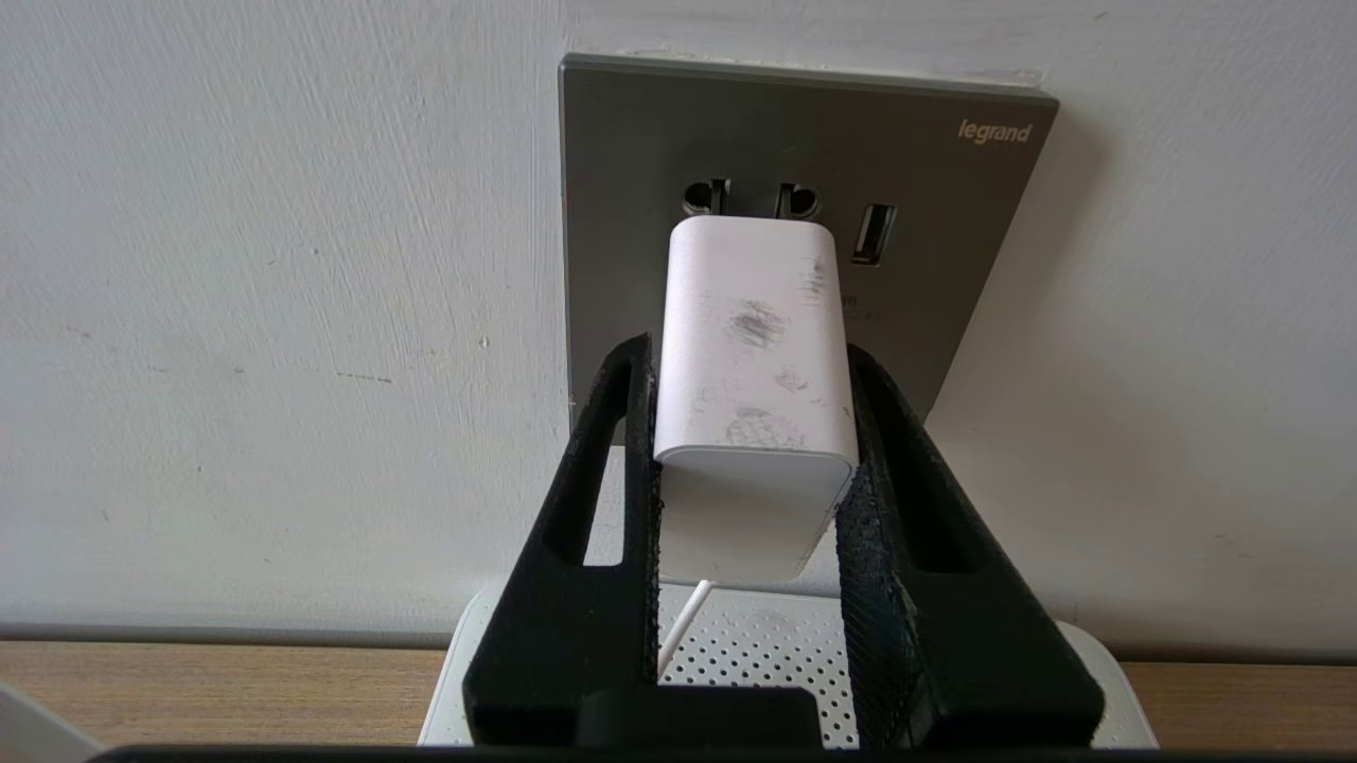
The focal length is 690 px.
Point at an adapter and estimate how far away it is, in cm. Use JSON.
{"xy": [754, 349], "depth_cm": 10.8}
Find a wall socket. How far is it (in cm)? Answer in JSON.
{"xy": [806, 160], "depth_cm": 12.6}
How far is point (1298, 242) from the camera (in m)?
0.147
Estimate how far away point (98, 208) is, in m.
0.141
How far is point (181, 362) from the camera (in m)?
0.167
